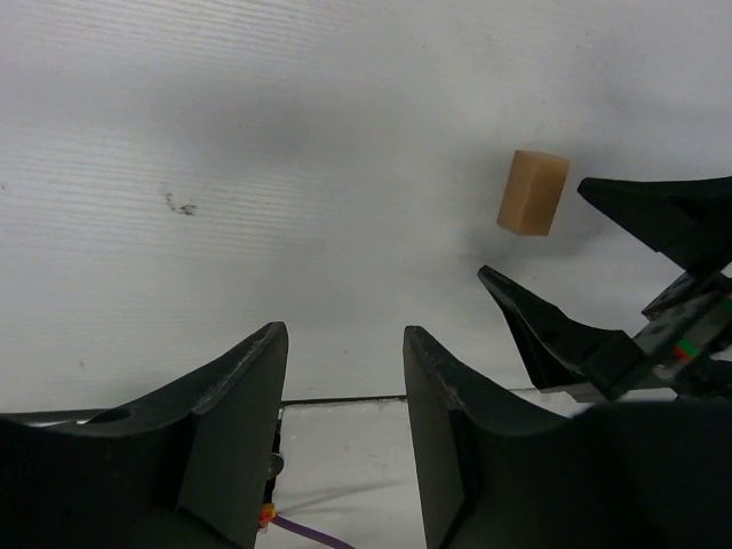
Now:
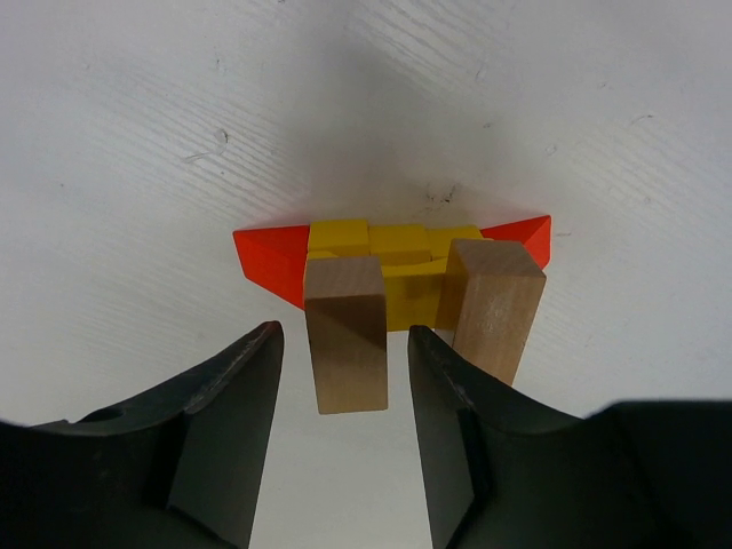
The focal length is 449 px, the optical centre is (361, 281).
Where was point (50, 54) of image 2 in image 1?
out of view
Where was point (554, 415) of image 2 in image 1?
on the gripper
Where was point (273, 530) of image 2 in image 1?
[266, 218]
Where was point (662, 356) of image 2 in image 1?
out of view
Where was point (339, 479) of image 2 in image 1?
[307, 81]
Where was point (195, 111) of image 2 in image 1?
out of view
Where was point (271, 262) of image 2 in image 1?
out of view
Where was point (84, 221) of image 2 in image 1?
out of view
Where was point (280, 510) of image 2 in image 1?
[259, 172]
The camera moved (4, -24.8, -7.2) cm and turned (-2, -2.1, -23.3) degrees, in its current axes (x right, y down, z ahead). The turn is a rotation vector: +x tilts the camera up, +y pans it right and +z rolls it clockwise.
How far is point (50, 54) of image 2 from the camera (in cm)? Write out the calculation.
Match in image 1: out of view, so can't triangulate
Depth: about 15.9 cm
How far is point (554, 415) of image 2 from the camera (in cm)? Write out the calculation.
Match in image 1: it moves with the camera, so can't triangulate
Depth: about 7.3 cm
